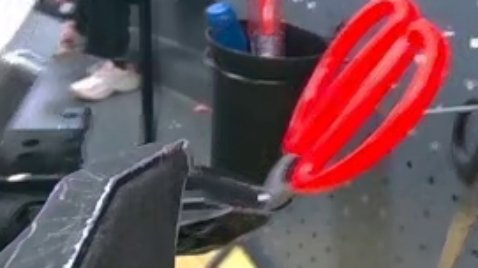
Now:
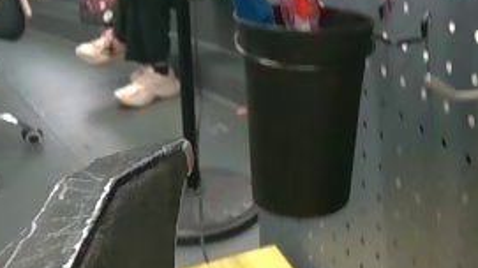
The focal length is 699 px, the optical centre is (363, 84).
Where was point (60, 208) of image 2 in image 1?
on the gripper
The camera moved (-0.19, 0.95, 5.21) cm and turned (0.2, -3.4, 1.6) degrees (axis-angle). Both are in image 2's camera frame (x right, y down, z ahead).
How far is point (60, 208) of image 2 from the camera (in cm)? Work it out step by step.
Same point in image 1: it moves with the camera, so can't triangulate
Depth ≈ 7.5 cm
